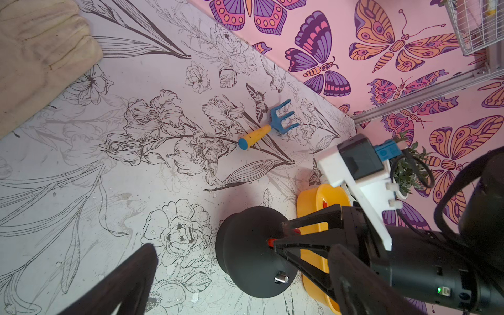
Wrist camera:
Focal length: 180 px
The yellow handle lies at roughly 14 inches from the camera.
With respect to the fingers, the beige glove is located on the left.
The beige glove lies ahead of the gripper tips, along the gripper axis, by 7 inches.
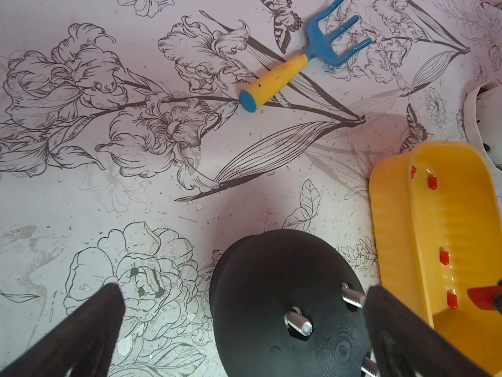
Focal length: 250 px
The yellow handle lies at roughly 10 inches from the camera.
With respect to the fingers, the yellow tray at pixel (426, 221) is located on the right.
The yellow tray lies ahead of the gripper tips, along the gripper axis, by 9 inches.
